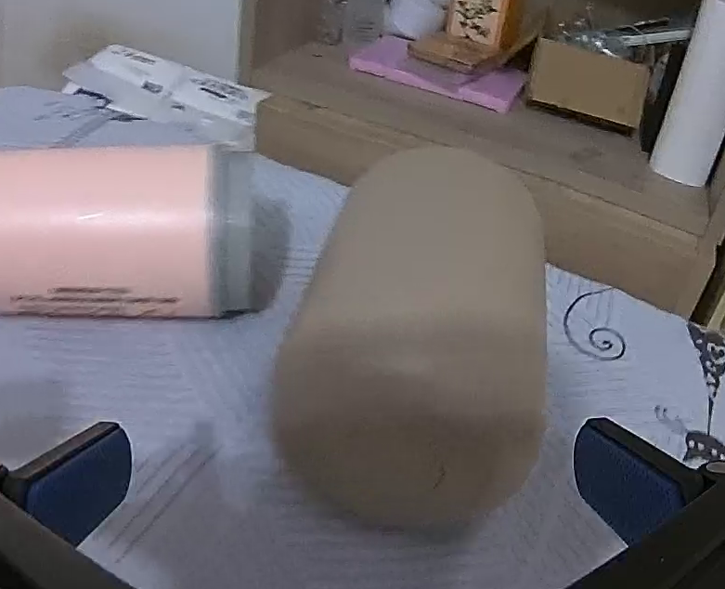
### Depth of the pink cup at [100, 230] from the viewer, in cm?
About 21.0 centimeters.

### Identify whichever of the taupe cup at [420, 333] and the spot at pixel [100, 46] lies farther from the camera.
The spot at pixel [100, 46].

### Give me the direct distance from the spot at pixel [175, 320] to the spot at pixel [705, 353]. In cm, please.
About 21.6 centimeters.

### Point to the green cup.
Not found.

